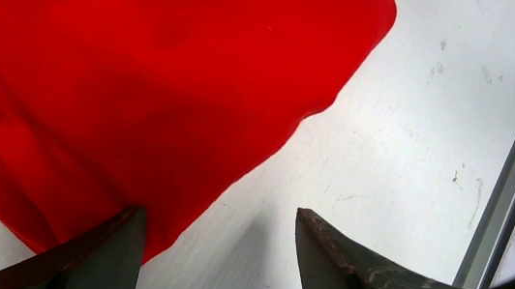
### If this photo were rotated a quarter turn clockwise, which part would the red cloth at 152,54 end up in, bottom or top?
top

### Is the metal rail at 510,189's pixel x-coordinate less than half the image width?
no

